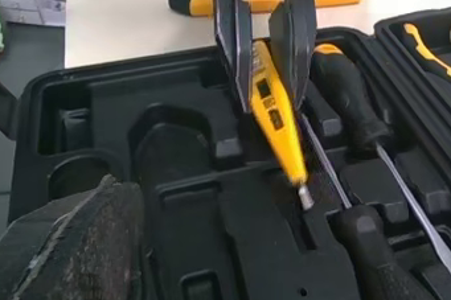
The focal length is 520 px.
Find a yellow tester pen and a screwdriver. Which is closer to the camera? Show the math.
Yellow tester pen: at (273, 110), depth ~ 25.0 cm
Screwdriver: at (337, 79), depth ~ 27.6 cm
Depths: 25.0 < 27.6
Closer to the camera: yellow tester pen
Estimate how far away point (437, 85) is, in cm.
26.8
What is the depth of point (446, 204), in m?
0.225
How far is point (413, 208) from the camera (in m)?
0.222
